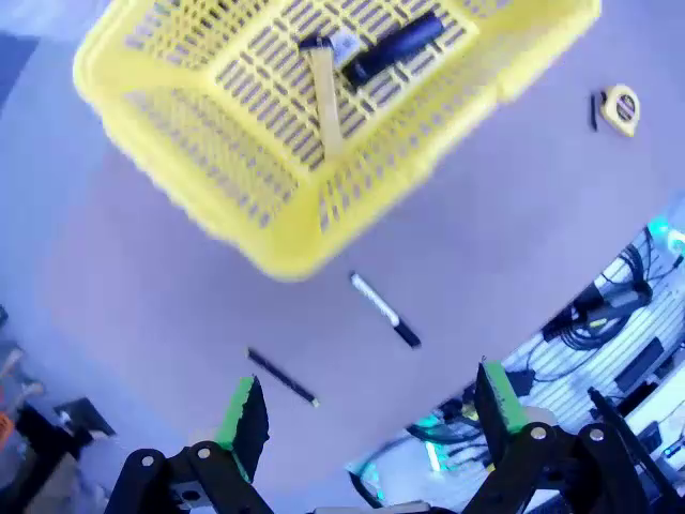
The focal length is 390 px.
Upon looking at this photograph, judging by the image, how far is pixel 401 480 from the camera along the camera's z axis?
2.315ft

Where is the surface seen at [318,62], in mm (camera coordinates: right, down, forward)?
(-33, -228, 370)

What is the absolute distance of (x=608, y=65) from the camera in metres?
0.379

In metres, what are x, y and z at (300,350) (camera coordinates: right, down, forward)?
(-0.068, 0.104, 0.530)

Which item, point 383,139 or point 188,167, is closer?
point 188,167

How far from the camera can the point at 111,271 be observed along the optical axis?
0.480 metres

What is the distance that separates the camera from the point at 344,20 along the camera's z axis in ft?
1.207

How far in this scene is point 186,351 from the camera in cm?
53.0

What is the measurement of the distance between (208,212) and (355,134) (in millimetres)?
219

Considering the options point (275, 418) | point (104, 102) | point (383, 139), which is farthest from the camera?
point (275, 418)

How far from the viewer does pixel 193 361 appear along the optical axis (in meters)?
0.536

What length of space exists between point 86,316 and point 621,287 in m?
0.977

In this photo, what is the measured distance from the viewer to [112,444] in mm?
1758

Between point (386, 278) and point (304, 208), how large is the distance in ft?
0.555

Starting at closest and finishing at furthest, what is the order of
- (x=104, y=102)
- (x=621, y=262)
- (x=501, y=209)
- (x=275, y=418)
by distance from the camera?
1. (x=104, y=102)
2. (x=501, y=209)
3. (x=275, y=418)
4. (x=621, y=262)

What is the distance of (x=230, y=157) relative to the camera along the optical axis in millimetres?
326

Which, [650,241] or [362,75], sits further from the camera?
[650,241]

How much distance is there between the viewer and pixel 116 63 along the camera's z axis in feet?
0.790

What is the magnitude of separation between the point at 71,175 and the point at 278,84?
1.031 ft

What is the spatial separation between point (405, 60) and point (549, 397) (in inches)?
29.34

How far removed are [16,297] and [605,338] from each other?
2.359 m

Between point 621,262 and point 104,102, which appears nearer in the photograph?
point 104,102

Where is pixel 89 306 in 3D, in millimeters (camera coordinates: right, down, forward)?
(-400, 47, 502)
